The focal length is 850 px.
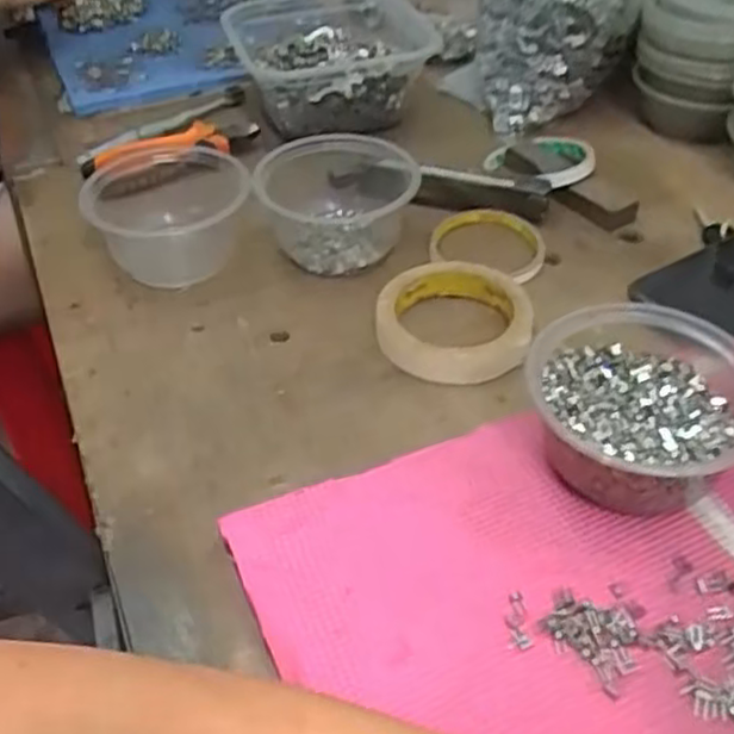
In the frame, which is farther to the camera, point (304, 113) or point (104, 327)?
point (304, 113)

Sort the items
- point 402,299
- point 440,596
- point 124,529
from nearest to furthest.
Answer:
point 440,596, point 124,529, point 402,299

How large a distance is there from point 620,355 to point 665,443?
63 millimetres

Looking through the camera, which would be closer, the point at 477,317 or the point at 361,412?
the point at 361,412

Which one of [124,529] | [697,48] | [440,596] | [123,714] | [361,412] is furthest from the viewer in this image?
[697,48]

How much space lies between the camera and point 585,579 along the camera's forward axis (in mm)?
416

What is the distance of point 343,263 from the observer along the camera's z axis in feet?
1.982

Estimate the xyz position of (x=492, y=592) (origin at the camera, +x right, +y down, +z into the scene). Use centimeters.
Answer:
(5.9, 10.6, 41.1)

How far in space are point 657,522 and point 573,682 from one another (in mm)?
101

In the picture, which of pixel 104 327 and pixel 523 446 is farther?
pixel 104 327

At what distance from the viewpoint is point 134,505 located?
1.514ft

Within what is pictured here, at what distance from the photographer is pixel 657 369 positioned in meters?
0.468

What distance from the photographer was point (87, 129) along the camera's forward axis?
2.503 ft

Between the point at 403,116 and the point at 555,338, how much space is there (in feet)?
1.228

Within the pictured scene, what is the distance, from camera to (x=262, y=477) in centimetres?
47.2

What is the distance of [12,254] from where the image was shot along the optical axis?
897 mm

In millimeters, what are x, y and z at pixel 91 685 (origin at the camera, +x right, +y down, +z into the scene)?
(-81, 94, 254)

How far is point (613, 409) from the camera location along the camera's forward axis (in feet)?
1.488

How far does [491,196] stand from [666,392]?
240 mm

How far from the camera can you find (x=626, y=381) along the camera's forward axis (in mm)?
467

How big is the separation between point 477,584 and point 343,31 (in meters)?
0.575

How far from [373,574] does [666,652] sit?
135 mm

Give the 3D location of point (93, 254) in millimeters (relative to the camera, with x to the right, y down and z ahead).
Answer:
(-202, -83, 619)
